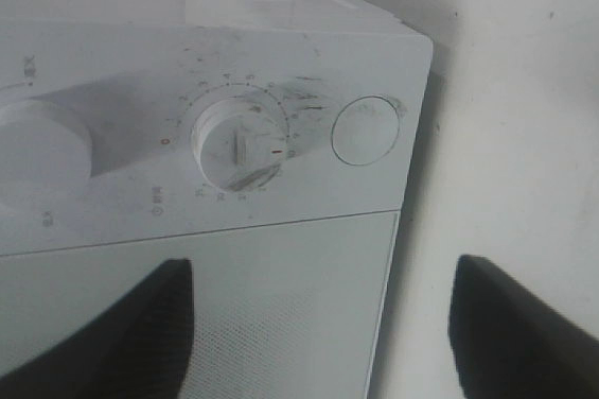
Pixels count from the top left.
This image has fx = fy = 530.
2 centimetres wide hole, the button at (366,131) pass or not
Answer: No.
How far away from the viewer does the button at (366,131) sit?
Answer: That's 24.8 centimetres.
